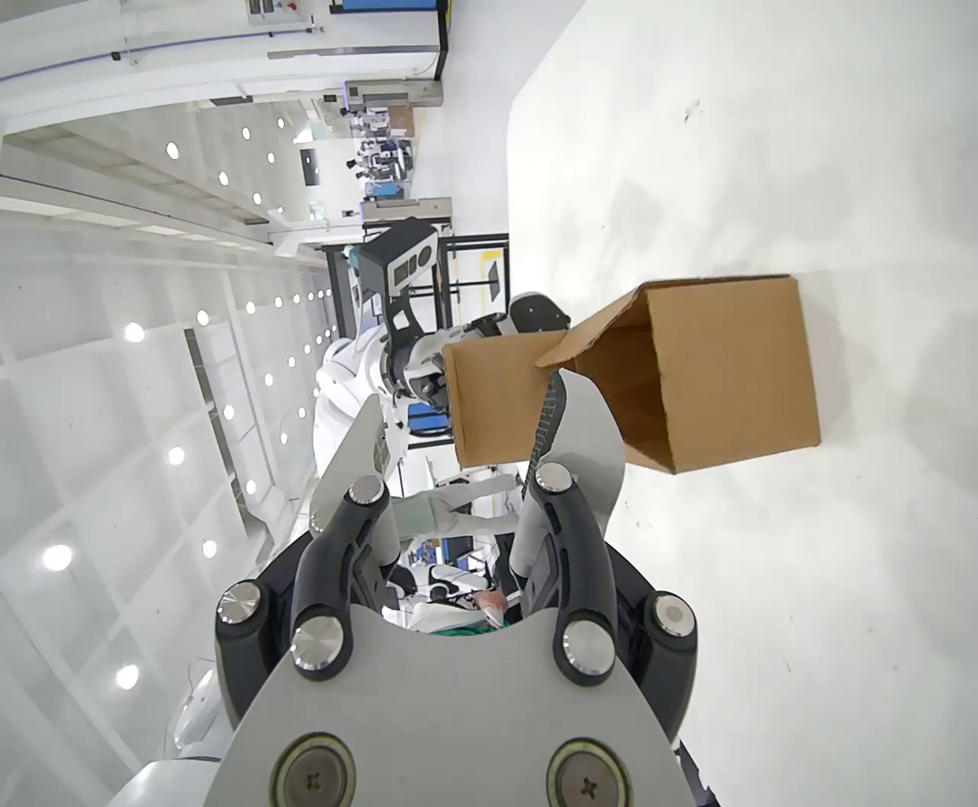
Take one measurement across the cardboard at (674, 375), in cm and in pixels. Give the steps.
Physical size: about 18.8 cm
Endpoints: (450, 410), (807, 355)
Size in the image = sqrt((807 - 450)^2 + (410 - 355)^2) = 361 px
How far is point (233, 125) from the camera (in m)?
4.90
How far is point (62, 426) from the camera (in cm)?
340.9
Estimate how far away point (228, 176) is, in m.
4.84
